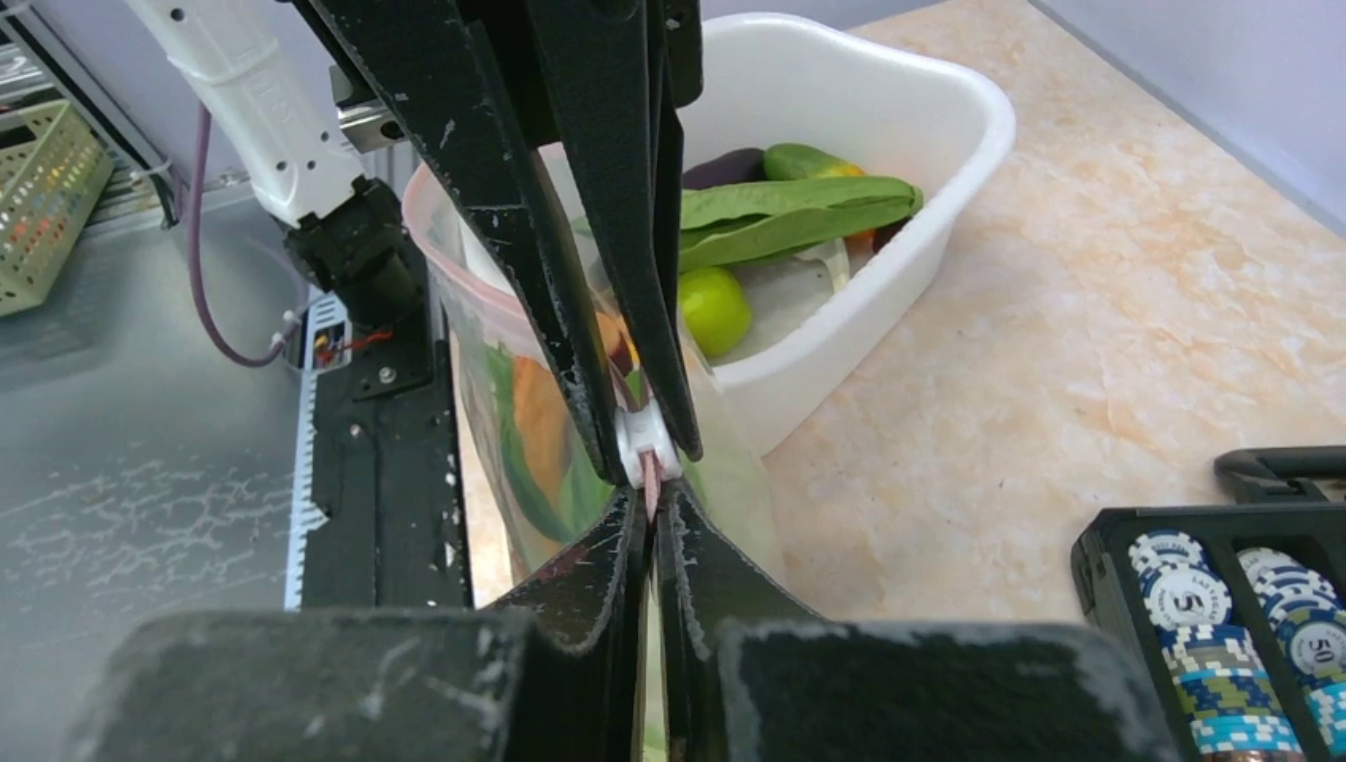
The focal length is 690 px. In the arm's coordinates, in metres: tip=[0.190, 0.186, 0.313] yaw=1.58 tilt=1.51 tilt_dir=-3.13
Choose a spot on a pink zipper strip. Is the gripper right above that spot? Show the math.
Pink zipper strip: at (653, 477)
Spot straight below the gripper: (654, 480)
Offset right in the picture ≈ 0.003 m
Offset up in the picture ≈ -0.013 m
Picture right, in the arm's axes = (cos(yaw), sin(yaw)) = (cos(1.58), sin(1.58)) = (-0.009, 1.000)
Picture up, in the arm's axes = (-sin(yaw), cos(yaw)) = (-1.000, -0.009)
Move = offset right × picture right + offset up × picture up = 0.003 × (-0.009, 1.000) + (-0.013) × (-1.000, -0.009) = (0.013, 0.003) m
Target = tip + move = (0.190, 0.186) + (0.013, 0.003) = (0.203, 0.189) m
Length of the move = √(0.013² + 0.003²) = 0.013 m
Lined up (within 0.02 m)? 0.013 < 0.02, so yes
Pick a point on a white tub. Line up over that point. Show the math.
White tub: at (954, 127)
Spot straight below the gripper: (654, 480)
Offset right in the picture ≈ 0.189 m
Offset up in the picture ≈ 0.366 m
Picture right, in the arm's axes = (cos(yaw), sin(yaw)) = (cos(1.58), sin(1.58)) = (-0.009, 1.000)
Picture up, in the arm's axes = (-sin(yaw), cos(yaw)) = (-1.000, -0.009)
Move = offset right × picture right + offset up × picture up = 0.189 × (-0.009, 1.000) + 0.366 × (-1.000, -0.009) = (-0.368, 0.186) m
Target = tip + move = (0.190, 0.186) + (-0.368, 0.186) = (-0.178, 0.372) m
Length of the move = √((-0.368)² + 0.186²) = 0.412 m
Lined up already (within 0.02 m)? 0.412 ≥ 0.02, so no
